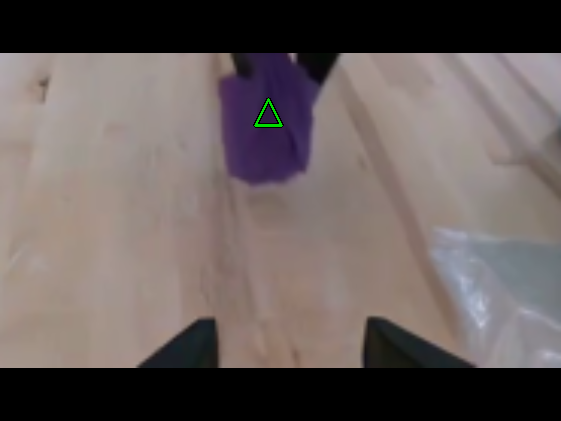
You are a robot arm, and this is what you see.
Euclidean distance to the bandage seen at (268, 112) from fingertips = 6.3in.
